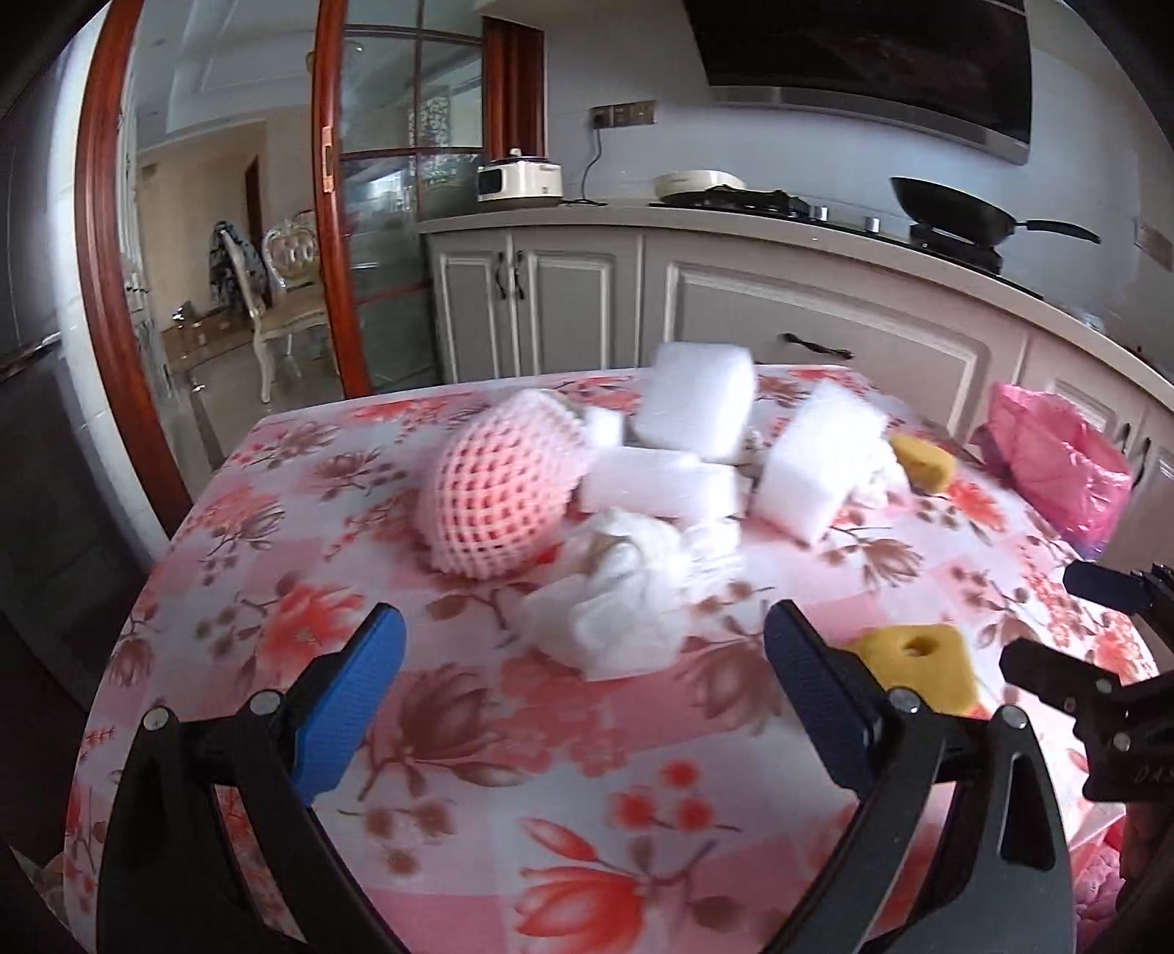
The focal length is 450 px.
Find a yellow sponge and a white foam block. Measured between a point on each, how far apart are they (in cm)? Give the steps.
Yellow sponge: at (927, 660), depth ≈ 15.2 cm
White foam block: at (698, 395), depth ≈ 26.0 cm
Offset in the image plane ≈ 16.1 cm
Depth offset = 26.0 - 15.2 = 10.8 cm
Straight-line distance = √(offset in the image plane² + depth offset²) = √(16.1² + 10.8²) = 19.4 cm
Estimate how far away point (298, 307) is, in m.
2.114
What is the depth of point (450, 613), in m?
0.228
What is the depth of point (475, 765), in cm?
16.0
